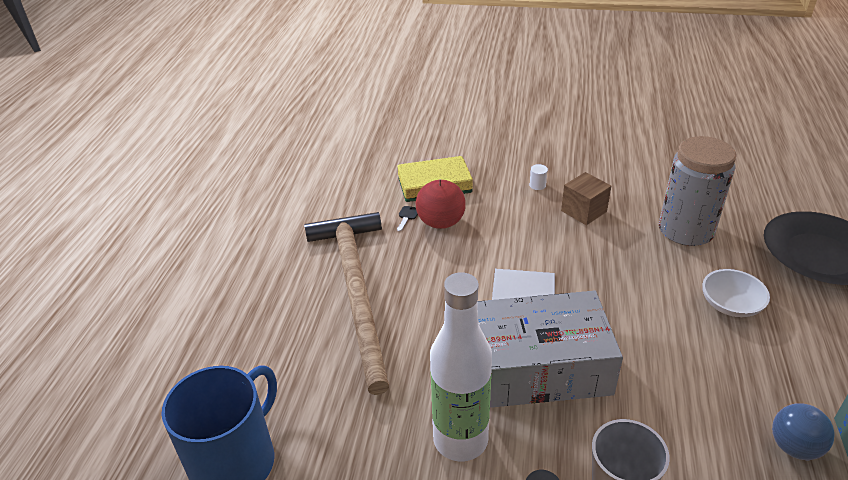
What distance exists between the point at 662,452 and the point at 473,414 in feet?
0.590

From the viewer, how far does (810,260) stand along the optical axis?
961 mm

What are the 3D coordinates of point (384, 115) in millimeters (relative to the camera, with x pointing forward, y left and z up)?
(1302, 73, 230)

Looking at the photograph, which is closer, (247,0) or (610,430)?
(610,430)

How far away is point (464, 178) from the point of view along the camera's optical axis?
1095 millimetres

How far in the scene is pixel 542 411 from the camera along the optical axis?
2.595 feet

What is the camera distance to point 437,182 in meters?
1.020

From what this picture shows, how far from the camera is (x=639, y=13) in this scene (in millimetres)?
1619

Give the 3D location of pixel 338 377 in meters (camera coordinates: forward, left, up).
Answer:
(0.837, 0.102, -0.163)

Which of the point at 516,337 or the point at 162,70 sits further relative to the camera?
the point at 162,70

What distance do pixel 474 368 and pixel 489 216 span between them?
43.9 centimetres

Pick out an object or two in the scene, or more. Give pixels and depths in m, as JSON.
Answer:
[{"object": "mug", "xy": [216, 413], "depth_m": 0.762}, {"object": "jar", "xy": [697, 190], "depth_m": 0.931}]

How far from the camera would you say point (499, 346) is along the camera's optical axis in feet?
2.552

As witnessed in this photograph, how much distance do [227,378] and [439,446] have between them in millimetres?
233

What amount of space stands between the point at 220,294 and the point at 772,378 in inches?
27.47

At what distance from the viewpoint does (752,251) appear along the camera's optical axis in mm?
984

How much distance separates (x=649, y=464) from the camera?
0.682 metres

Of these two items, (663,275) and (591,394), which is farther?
(663,275)
